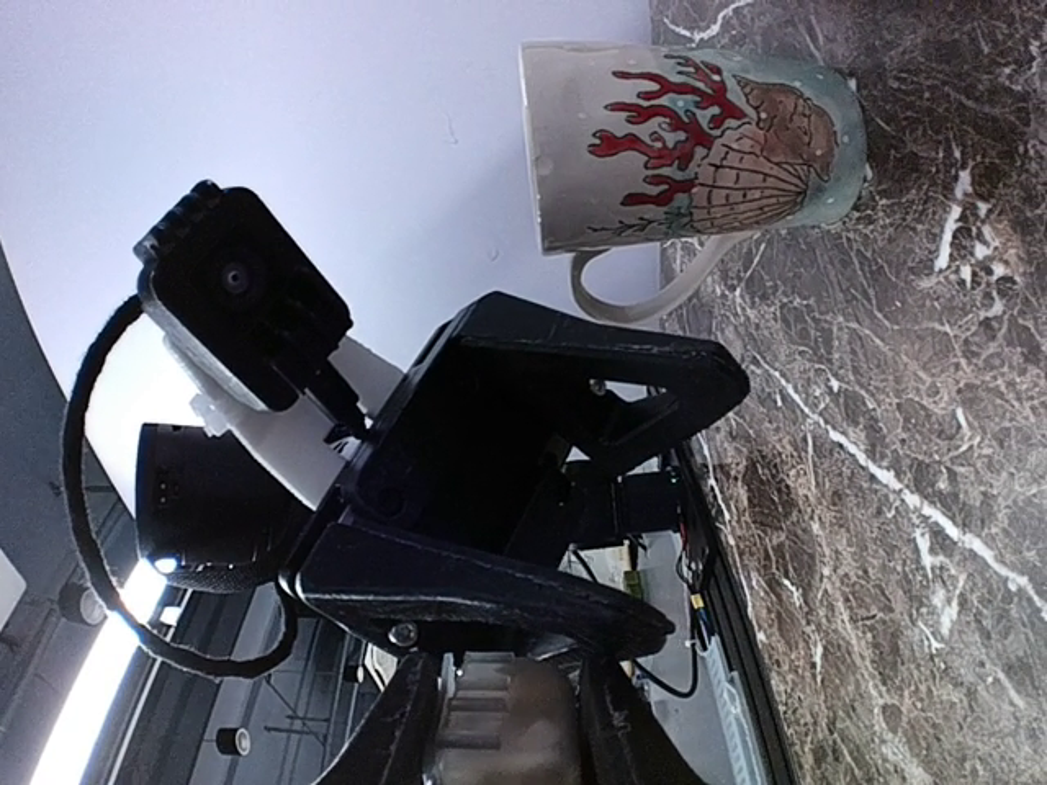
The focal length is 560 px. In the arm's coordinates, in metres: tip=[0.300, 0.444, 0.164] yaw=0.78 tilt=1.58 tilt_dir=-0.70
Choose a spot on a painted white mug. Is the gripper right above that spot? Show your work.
Painted white mug: at (660, 143)
Spot straight below the gripper: (510, 677)
Gap right in the image: about -0.072 m (as if seen from straight overhead; perspective puts the point's pixel right of the landing spot)
Gap up in the image: about -0.145 m (as if seen from straight overhead; perspective puts the point's pixel above the landing spot)
Image right, in the arm's axes = (cos(yaw), sin(yaw)) = (cos(0.78), sin(0.78)) = (0.711, 0.703)
Image up, in the arm's axes = (-sin(yaw), cos(yaw)) = (-0.703, 0.711)
Move = gap right * image right + gap up * image up = -0.072 * (0.711, 0.703) + (-0.145) * (-0.703, 0.711) = (0.051, -0.154) m
New position = tip + move = (0.300, 0.444) + (0.051, -0.154) = (0.351, 0.290) m
Length of the move = sqrt(0.051^2 + (-0.154)^2) = 0.162 m
Lined up (within 0.02 m)? 0.162 >= 0.02, so no
